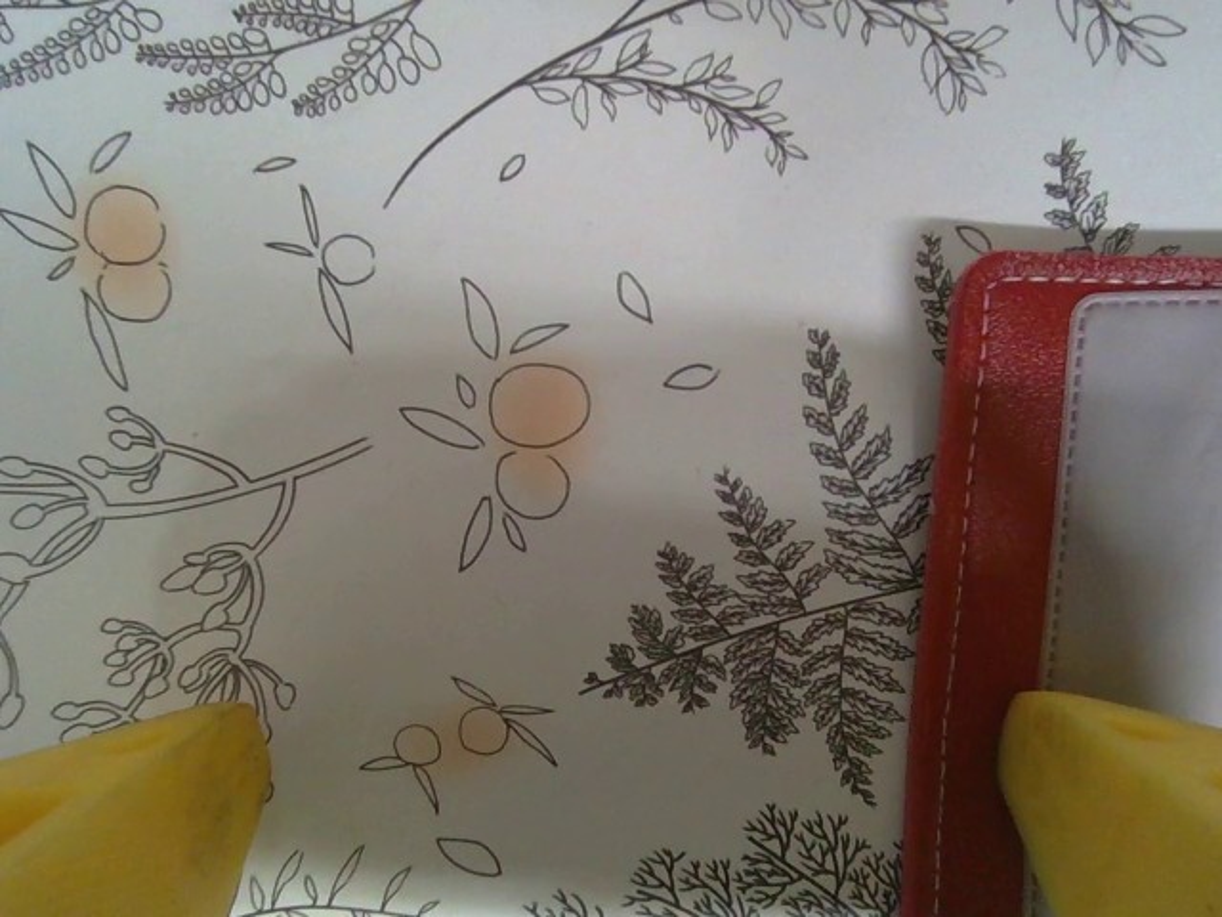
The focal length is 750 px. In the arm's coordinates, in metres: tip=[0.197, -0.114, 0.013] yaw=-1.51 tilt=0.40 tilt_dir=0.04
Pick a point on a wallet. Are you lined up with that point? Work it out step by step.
Wallet: at (1075, 574)
Where the gripper would land: (631, 720)
Offset right in the picture ≈ 0.055 m
Offset up in the picture ≈ 0.020 m
Picture right, in the arm's axes = (cos(yaw), sin(yaw)) = (cos(-1.51), sin(-1.51)) = (0.061, -0.998)
Picture up, in the arm's axes = (-sin(yaw), cos(yaw)) = (0.998, 0.061)
Move = offset right × picture right + offset up × picture up = 0.055 × (0.061, -0.998) + 0.020 × (0.998, 0.061) = (0.023, -0.054) m
Goal = tip + move = (0.197, -0.114) + (0.023, -0.054) = (0.220, -0.168) m
Distance to move = √(0.023² + (-0.054)²) = 0.059 m
Lined up (within 0.02 m)? 0.059 ≥ 0.02, so no
